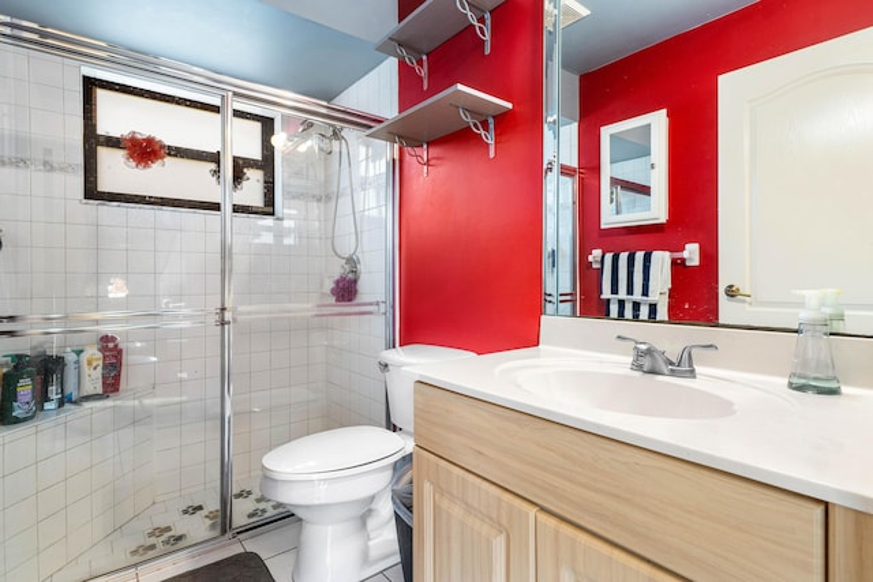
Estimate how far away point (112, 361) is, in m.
1.665
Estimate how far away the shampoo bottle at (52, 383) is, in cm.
153.1
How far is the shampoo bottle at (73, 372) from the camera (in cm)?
157.5
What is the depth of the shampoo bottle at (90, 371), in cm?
162.1
